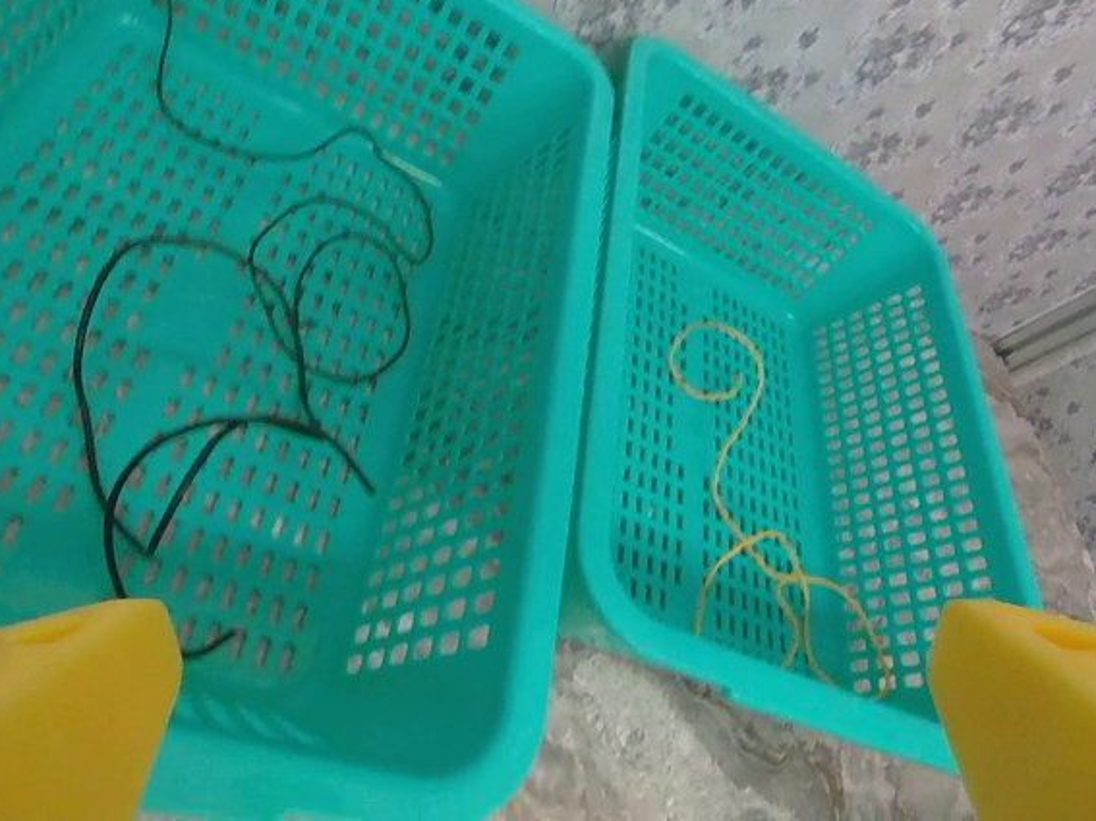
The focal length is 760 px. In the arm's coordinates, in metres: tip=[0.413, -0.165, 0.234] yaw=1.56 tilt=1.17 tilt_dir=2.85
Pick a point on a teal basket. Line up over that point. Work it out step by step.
Teal basket: pixel (379, 686)
Spot straight below the gripper: (294, 762)
Error right in the image ~ 0.040 m
Error up in the image ~ 0.032 m
Image right, in the arm's axes = (cos(yaw), sin(yaw)) = (cos(1.56), sin(1.56)) = (0.011, 1.000)
Image up, in the arm's axes = (-sin(yaw), cos(yaw)) = (-1.000, 0.011)
Move = error right * image right + error up * image up = 0.040 * (0.011, 1.000) + 0.032 * (-1.000, 0.011) = (-0.032, 0.040) m
New position = tip + move = (0.413, -0.165) + (-0.032, 0.040) = (0.381, -0.125) m
Distance to move = sqrt((-0.032)**2 + 0.040**2) = 0.051 m
Lined up before the move (within 0.02 m)? 0.051 >= 0.02, so no
